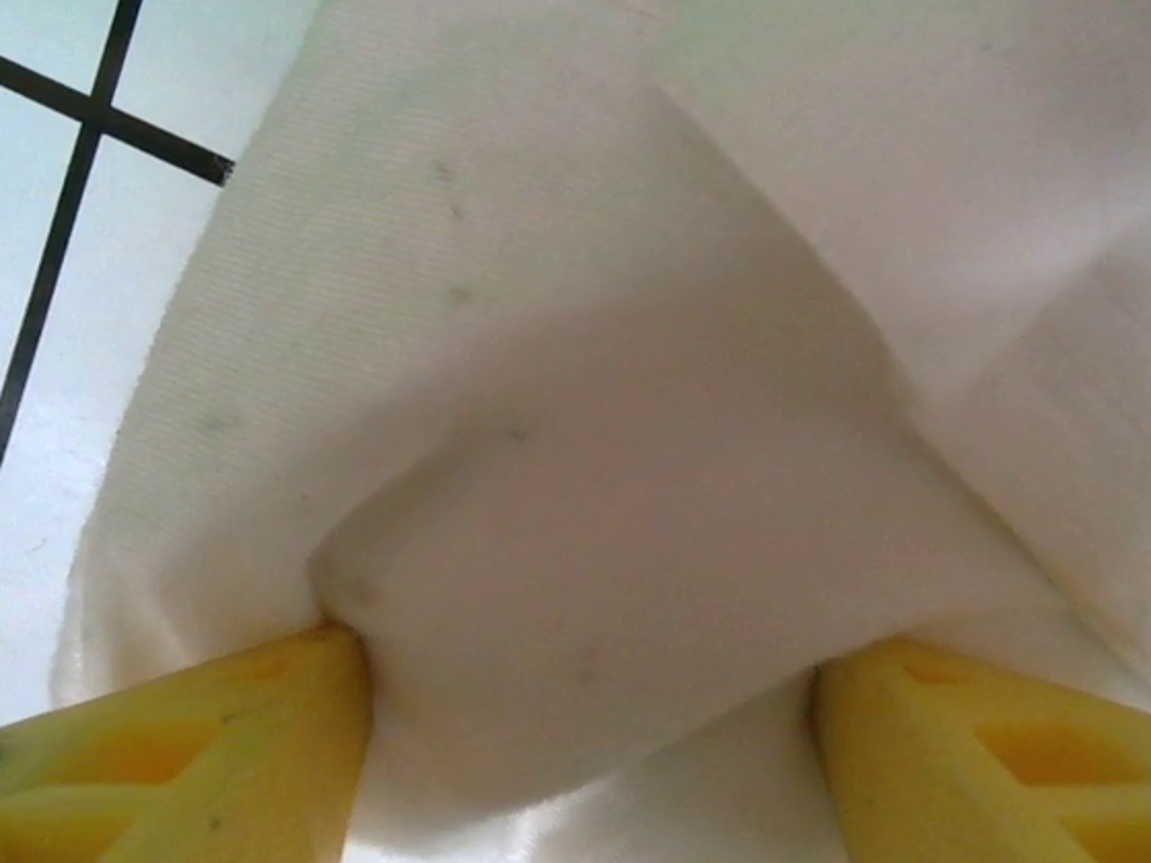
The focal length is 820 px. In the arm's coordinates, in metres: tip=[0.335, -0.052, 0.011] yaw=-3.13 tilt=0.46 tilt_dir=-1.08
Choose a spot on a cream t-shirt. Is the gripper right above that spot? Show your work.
Cream t-shirt: pixel (606, 349)
Going straight down, the gripper lands at: (597, 661)
Error right in the picture ≈ 0.000 m
Error up in the picture ≈ 0.037 m
Picture right, in the arm's axes = (cos(yaw), sin(yaw)) = (cos(-3.13), sin(-3.13)) = (-1.000, -0.012)
Picture up, in the arm's axes = (-sin(yaw), cos(yaw)) = (0.012, -1.000)
Move = error right × picture right + error up × picture up = 0.000 × (-1.000, -0.012) + 0.037 × (0.012, -1.000) = (0.000, -0.037) m
Target = tip + move = (0.335, -0.052) + (0.000, -0.037) = (0.335, -0.089) m
Distance to move = √(0.000² + (-0.037)²) = 0.037 m
Lined up (within 0.02 m)? 0.037 ≥ 0.02, so no
